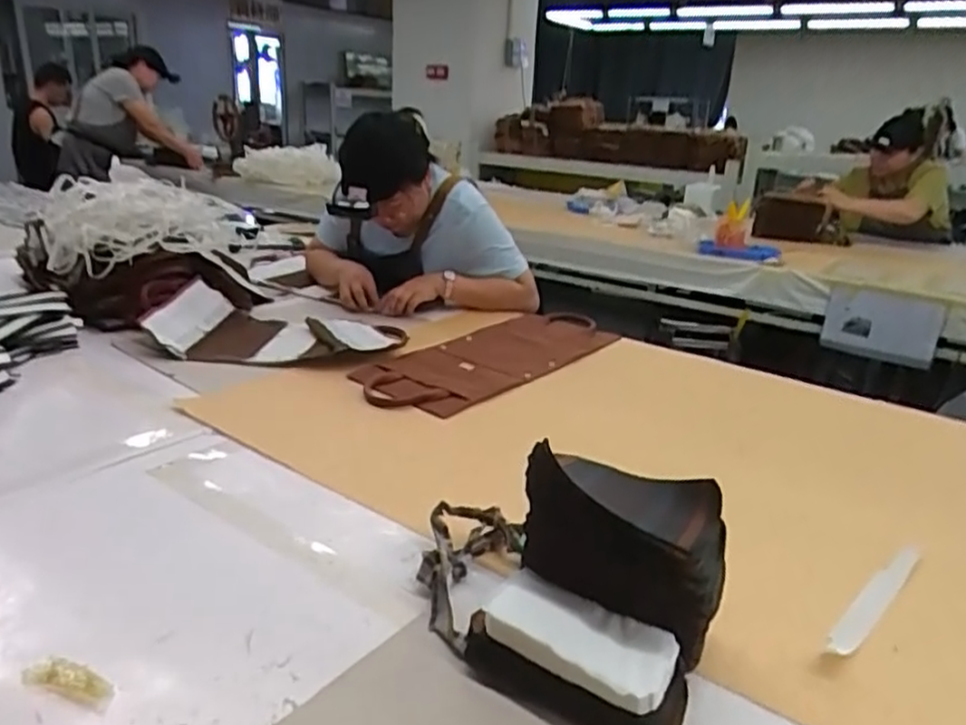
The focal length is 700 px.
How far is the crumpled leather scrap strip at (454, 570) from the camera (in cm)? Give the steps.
Opposite edges: (499, 509), (429, 628)
True span parallel to the image plane ~ 13.6 cm
Span in pixels = sqrt((499 - 429)**2 + (628 - 509)**2) = 138 px
Distance from the camera = focal length * true span / span in pixels = 700 * 13.6 / 138 = 69.0 cm
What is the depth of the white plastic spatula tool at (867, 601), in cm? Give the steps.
Opposite edges: (913, 546), (832, 654)
True span parallel to the image plane ~ 13.3 cm
Span in pixels = sqrt((913 - 832)**2 + (654 - 546)**2) = 135 px
Distance from the camera = focal length * true span / span in pixels = 700 * 13.3 / 135 = 69.0 cm
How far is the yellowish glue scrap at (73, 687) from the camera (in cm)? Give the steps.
Opposite edges: (27, 668), (111, 698)
True span parallel to the image plane ~ 7.1 cm
Span in pixels = sqrt((111 - 27)**2 + (698 - 668)**2) = 89 px
Distance from the camera = focal length * true span / span in pixels = 700 * 7.1 / 89 = 55.8 cm
